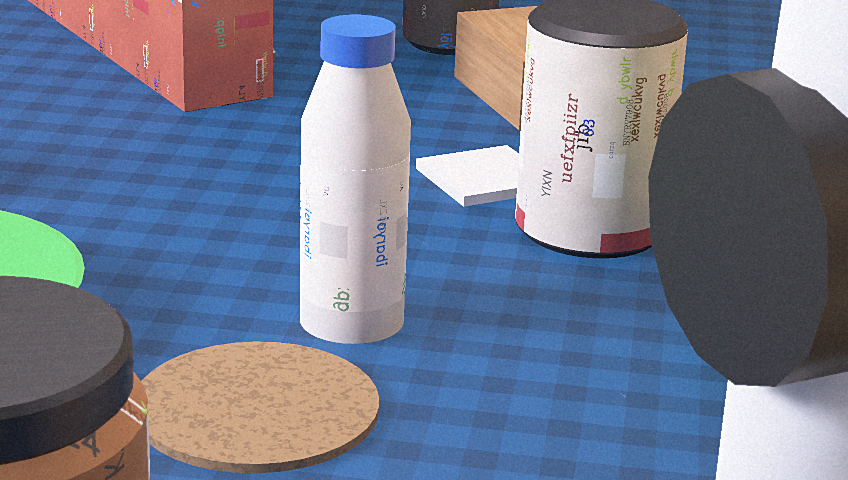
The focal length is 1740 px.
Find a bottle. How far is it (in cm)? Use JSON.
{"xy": [354, 186], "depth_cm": 70.3}
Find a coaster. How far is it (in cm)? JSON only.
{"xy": [258, 407], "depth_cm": 67.3}
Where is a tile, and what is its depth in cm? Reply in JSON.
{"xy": [474, 174], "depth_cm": 89.6}
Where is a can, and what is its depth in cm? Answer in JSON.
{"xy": [595, 121], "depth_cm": 78.8}
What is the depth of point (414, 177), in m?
0.904
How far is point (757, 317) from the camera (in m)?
0.416
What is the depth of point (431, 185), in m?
0.895
